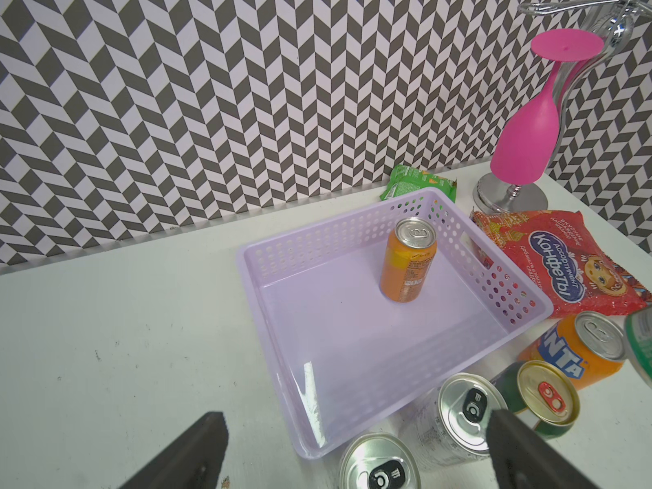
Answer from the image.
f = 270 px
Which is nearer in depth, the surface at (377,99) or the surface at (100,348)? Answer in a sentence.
It's the surface at (100,348).

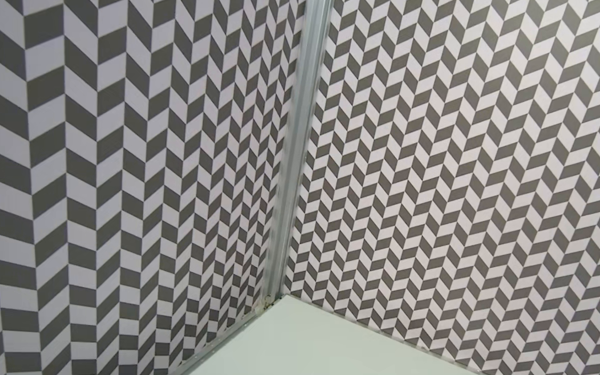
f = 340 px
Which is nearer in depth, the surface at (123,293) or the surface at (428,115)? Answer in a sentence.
It's the surface at (123,293).

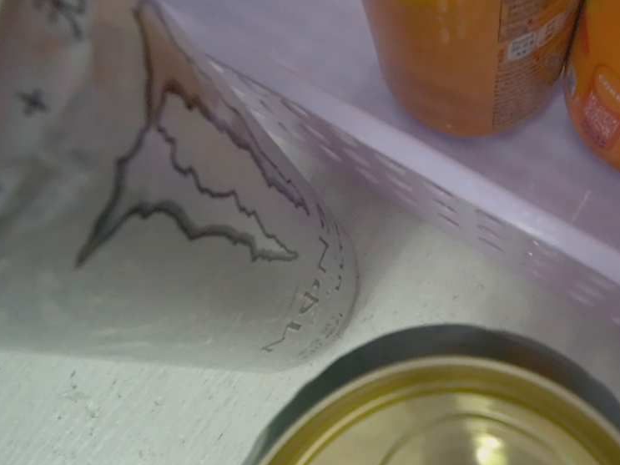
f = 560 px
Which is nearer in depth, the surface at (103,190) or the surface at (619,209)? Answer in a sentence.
It's the surface at (103,190).

